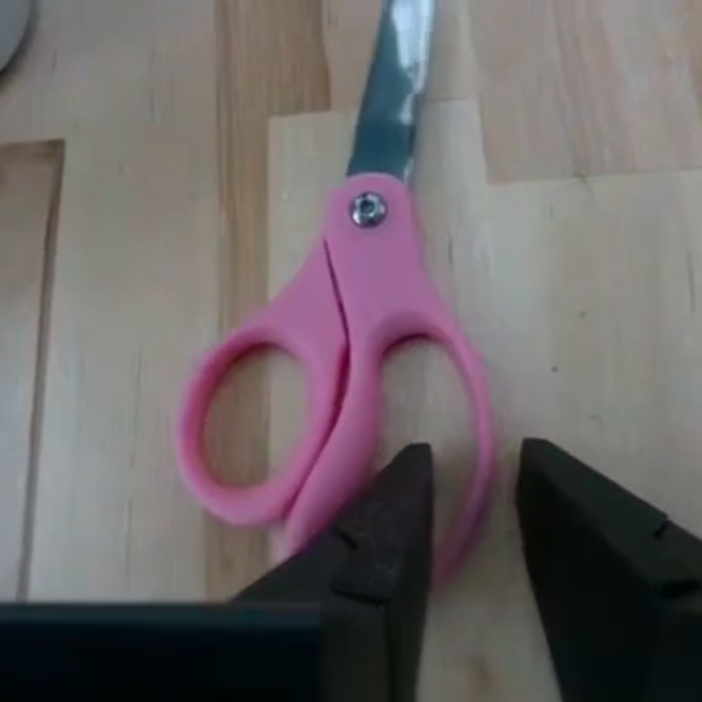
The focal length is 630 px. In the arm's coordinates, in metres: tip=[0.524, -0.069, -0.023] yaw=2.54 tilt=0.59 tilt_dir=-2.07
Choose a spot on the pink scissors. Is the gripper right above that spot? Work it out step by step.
Pink scissors: at (346, 371)
Spot straight below the gripper: (477, 467)
Offset right in the image ≈ -0.021 m
Offset up in the image ≈ 0.015 m
Image right, in the arm's axes = (cos(yaw), sin(yaw)) = (cos(2.54), sin(2.54)) = (-0.824, 0.566)
Image up, in the arm's axes = (-sin(yaw), cos(yaw)) = (-0.566, -0.824)
Move = offset right * image right + offset up * image up = -0.021 * (-0.824, 0.566) + 0.015 * (-0.566, -0.824) = (0.009, -0.024) m
New position = tip + move = (0.524, -0.069) + (0.009, -0.024) = (0.533, -0.093) m
Distance to move = sqrt(0.009^2 + (-0.024)^2) = 0.026 m
Lined up (within 0.02 m)? 0.026 >= 0.02, so no
